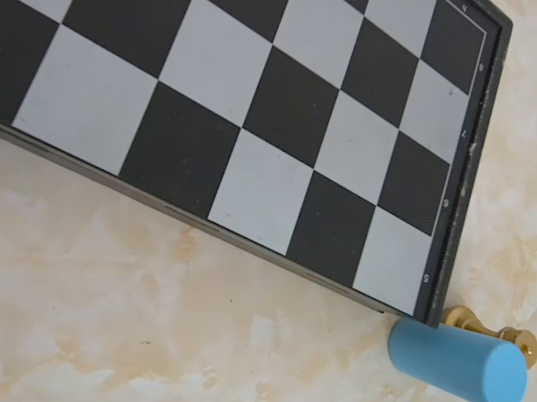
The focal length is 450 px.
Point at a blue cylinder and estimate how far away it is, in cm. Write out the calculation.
Pixel: (458, 367)
Opposite edges: (446, 391), (471, 330)
Apparent size = √((471 − 446)² + (391 − 330)²) = 66 px
Real size ≈ 3.0 cm
Distance = focal length × real size / apparent size = 450 × 3.0 / 66 = 20.5 cm
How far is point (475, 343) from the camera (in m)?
0.21
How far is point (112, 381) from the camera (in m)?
0.19
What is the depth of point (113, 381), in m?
0.19
